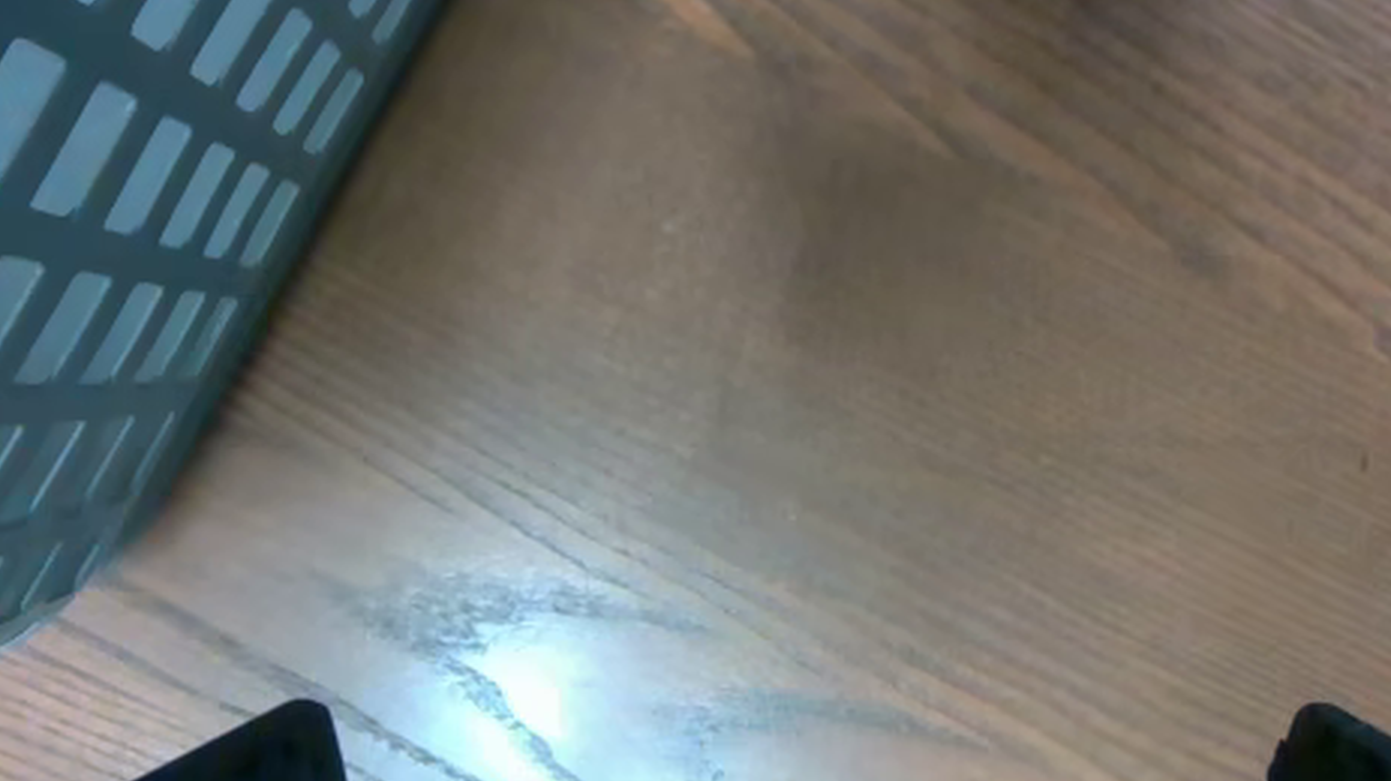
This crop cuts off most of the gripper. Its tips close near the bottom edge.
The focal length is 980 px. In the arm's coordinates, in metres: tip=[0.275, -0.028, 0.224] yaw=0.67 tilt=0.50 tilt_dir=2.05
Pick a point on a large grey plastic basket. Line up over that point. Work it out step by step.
Large grey plastic basket: pixel (124, 34)
Going straight down, the gripper lands at: (728, 536)
Gap right in the image ≈ -0.115 m
Gap up in the image ≈ 0.105 m
Image right, in the arm's axes = (cos(yaw), sin(yaw)) = (cos(0.67), sin(0.67)) = (0.784, 0.621)
Image up, in the arm's axes = (-sin(yaw), cos(yaw)) = (-0.621, 0.784)
Move = gap right * image right + gap up * image up = -0.115 * (0.784, 0.621) + 0.105 * (-0.621, 0.784) = (-0.155, 0.011) m
Target = tip + move = (0.275, -0.028) + (-0.155, 0.011) = (0.120, -0.017) m
Length of the move = sqrt((-0.155)^2 + 0.011^2) = 0.155 m
Lined up already (within 0.02 m)? 0.155 >= 0.02, so no
